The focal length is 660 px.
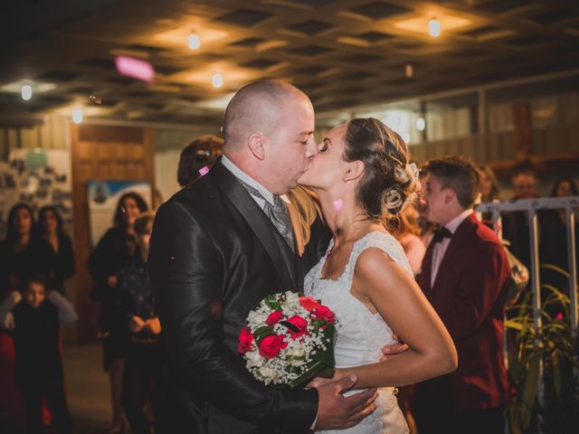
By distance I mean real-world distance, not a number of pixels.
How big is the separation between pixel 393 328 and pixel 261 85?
890 mm

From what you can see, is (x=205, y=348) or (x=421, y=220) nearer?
(x=205, y=348)

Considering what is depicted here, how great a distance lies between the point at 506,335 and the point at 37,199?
9.04 m

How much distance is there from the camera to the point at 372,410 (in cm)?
223

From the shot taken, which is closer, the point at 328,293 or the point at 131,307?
the point at 328,293

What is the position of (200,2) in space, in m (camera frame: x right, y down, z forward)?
(-0.85, -2.04, 6.30)

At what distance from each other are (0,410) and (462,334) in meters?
4.17

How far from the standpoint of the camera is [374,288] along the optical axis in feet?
7.04

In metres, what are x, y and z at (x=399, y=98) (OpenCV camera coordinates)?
(1.98, -2.15, 11.98)

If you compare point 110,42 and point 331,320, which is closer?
point 331,320

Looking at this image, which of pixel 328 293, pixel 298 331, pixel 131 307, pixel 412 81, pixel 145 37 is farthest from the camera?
pixel 412 81

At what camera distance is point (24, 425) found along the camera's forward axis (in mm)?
5562

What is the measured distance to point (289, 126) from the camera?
7.04ft

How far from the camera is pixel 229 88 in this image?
406 inches

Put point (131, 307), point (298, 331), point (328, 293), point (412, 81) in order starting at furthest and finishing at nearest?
point (412, 81), point (131, 307), point (328, 293), point (298, 331)

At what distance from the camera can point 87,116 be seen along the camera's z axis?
1197 cm

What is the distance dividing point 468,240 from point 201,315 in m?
1.77

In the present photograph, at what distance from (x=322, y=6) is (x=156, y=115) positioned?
6.42 meters

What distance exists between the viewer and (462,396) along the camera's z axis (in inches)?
123

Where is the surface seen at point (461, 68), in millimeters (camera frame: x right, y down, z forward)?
(2518, -2175, 9703)

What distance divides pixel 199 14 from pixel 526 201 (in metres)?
4.21

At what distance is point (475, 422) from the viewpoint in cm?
316

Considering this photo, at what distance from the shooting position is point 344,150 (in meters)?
2.40
